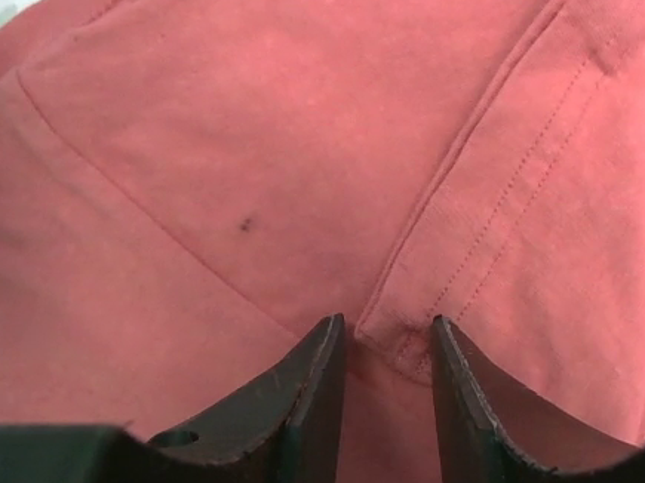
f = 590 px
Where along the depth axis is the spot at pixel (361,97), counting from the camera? 161 mm
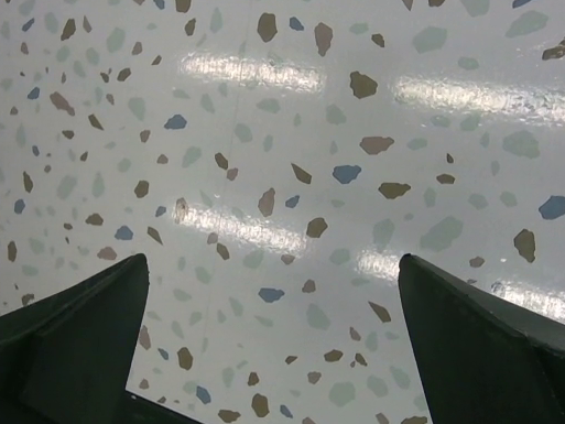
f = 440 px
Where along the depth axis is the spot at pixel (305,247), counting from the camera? 300 mm
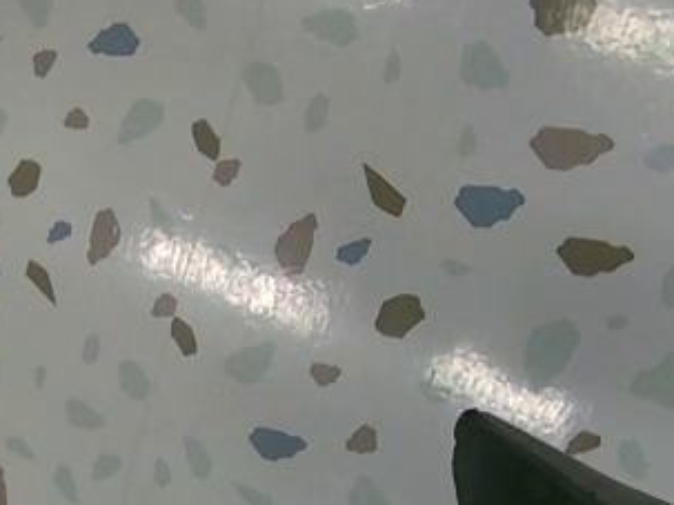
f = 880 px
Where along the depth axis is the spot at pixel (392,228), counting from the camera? 271 mm
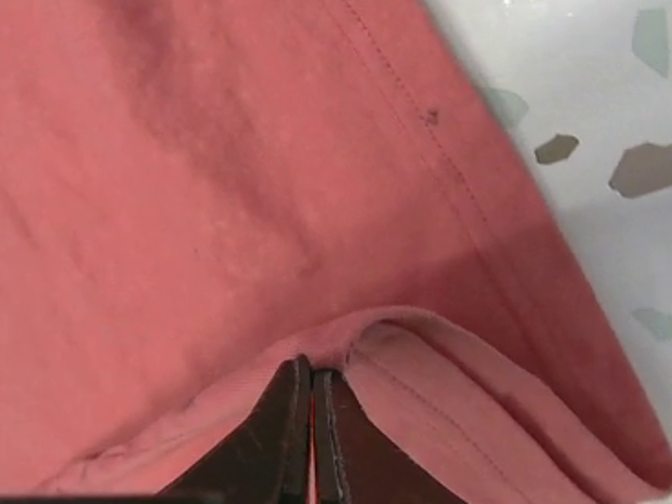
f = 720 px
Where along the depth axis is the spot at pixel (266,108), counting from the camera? 204 mm
